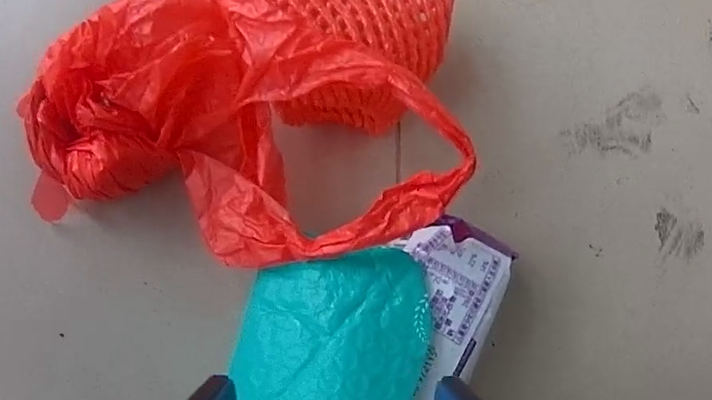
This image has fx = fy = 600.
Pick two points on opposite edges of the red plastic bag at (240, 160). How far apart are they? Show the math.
Physical span ≈ 9.7 cm
Opposite edges: (216, 255), (279, 8)
Span in the image = √((279 - 216)² + (255 - 8)²) = 255 px
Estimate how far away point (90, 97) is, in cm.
20.8
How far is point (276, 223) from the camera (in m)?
0.224
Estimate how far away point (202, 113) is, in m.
0.215
